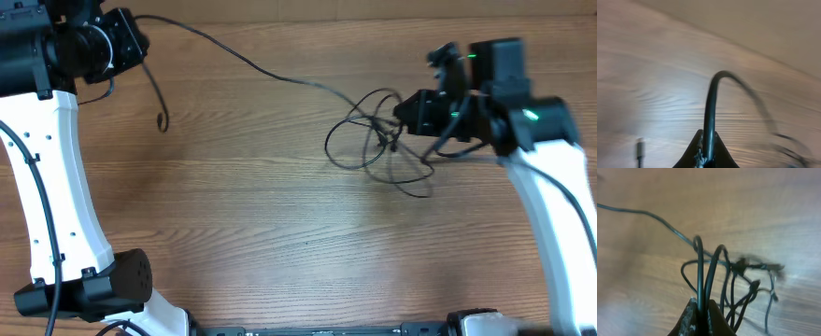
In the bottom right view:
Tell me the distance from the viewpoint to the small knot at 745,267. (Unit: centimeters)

35.0 cm

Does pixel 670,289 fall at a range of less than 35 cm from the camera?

no

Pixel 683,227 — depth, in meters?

0.454 m

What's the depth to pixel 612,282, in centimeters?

60.3 cm

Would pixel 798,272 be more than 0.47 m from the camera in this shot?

no

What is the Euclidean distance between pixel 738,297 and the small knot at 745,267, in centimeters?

7.2 cm

